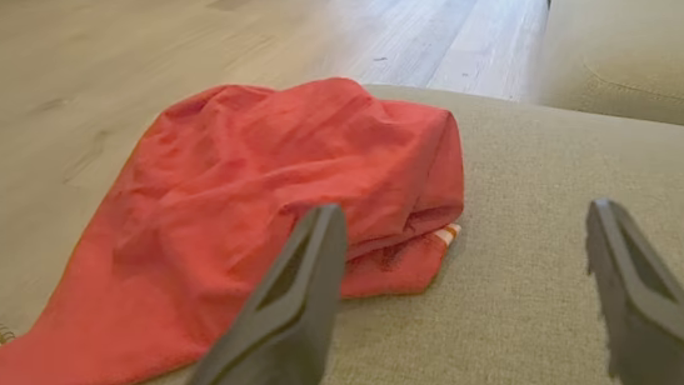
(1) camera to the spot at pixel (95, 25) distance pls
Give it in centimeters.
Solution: Maybe 161.6 centimeters.
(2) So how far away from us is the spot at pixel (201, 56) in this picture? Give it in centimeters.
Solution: Approximately 147.1 centimeters.
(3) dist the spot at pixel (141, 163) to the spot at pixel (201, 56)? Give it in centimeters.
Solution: Around 114.9 centimeters, point to point.
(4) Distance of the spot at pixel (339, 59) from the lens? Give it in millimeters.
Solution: 1478 millimeters.
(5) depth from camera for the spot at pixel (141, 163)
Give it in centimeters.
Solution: 38.1 centimeters or so.
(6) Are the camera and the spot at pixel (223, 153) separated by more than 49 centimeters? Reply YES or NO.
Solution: NO.
